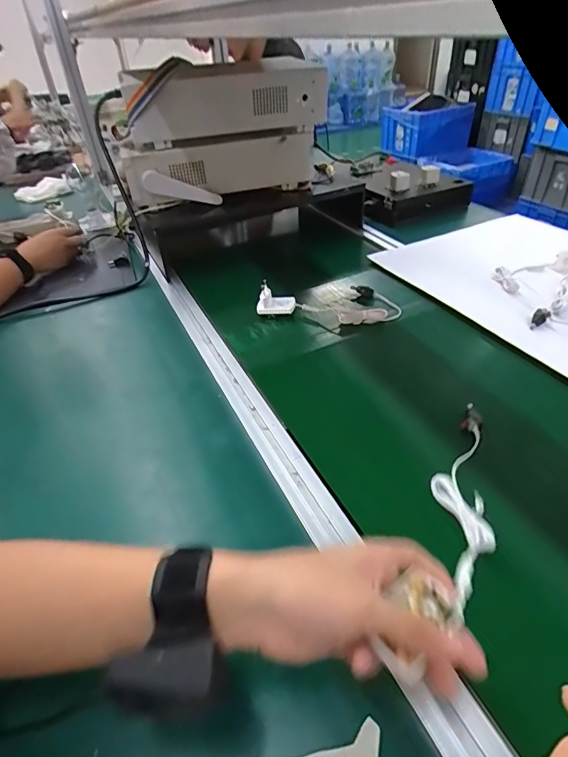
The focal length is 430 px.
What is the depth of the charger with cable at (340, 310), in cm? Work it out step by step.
Opposite edges: (257, 302), (402, 310)
Real span ~ 23.8 cm
Span in pixels = sqrt((402 - 257)**2 + (310 - 302)**2) = 145 px
Depth = focal length * real span / span in pixels = 430 * 23.8 / 145 = 70.6 cm
